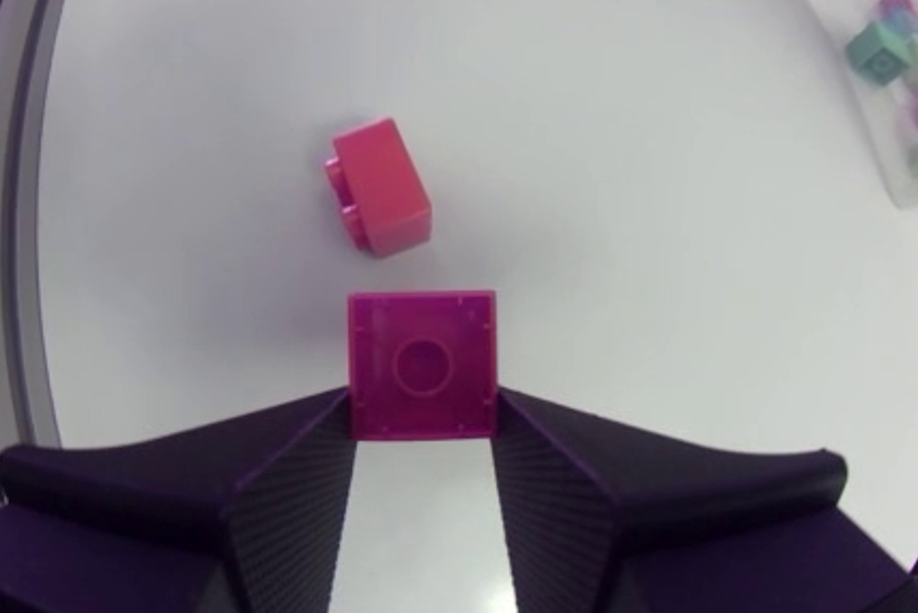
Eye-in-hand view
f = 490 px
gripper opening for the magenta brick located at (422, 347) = 3.1 centimeters
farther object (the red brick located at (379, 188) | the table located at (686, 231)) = The table
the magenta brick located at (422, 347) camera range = 10.3 centimeters
